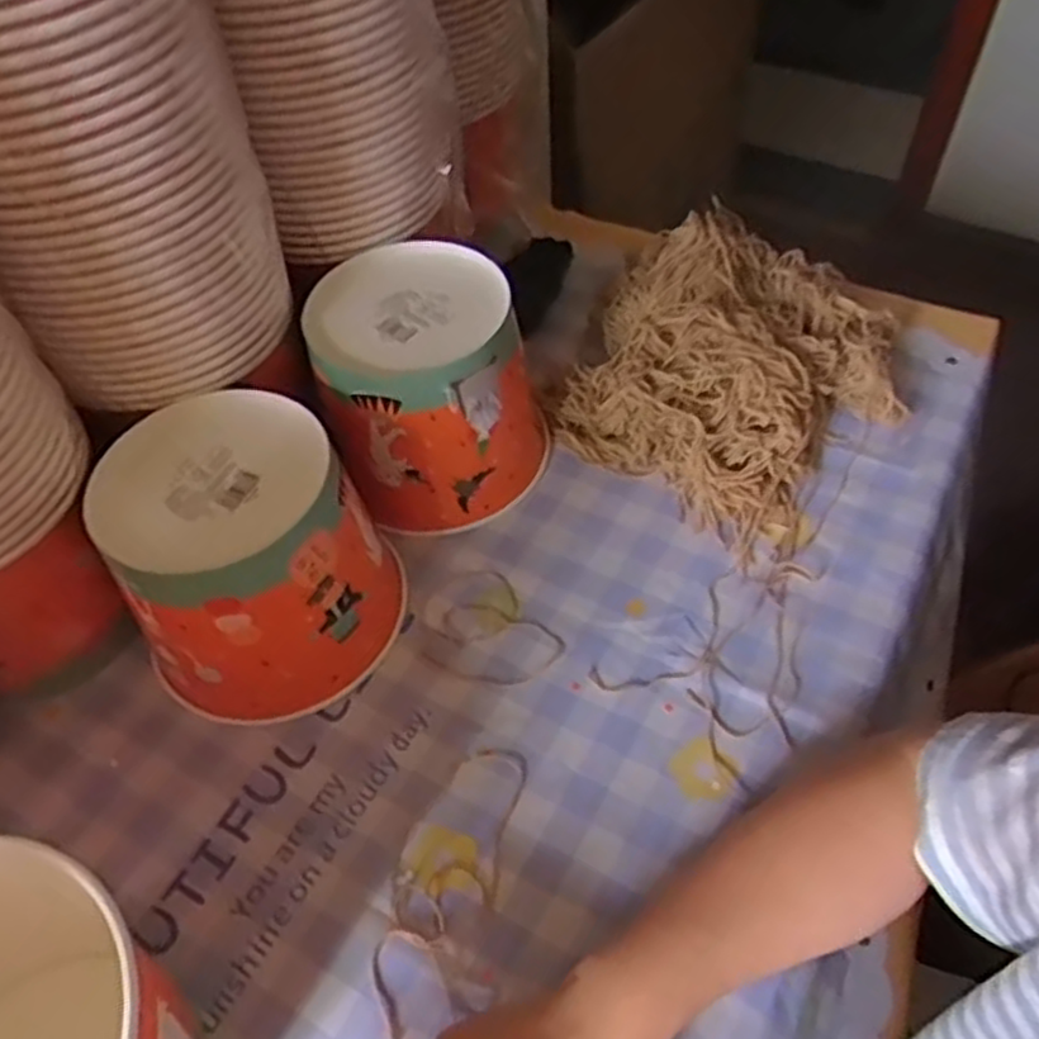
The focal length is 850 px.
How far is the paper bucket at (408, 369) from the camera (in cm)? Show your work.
Opposite edges: (387, 244), (464, 530)
Physical span: about 19.8 cm
Span in pixels = sqrt((464 - 387)^2 + (530 - 244)^2) = 296 px
Depth = focal length * physical span / span in pixels = 850 * 19.8 / 296 = 56.9 cm
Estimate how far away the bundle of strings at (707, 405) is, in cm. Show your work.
Opposite edges: (642, 252), (902, 419)
Physical span: about 22.7 cm
Span in pixels = sqrt((902 - 642)^2 + (419 - 252)^2) = 309 px
Depth = focal length * physical span / span in pixels = 850 * 22.7 / 309 = 62.4 cm
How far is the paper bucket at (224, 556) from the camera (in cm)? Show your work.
Opposite edges: (172, 403), (325, 706)
Physical span: about 19.8 cm
Span in pixels = sqrt((325 - 172)^2 + (706 - 403)^2) = 339 px
Depth = focal length * physical span / span in pixels = 850 * 19.8 / 339 = 49.6 cm
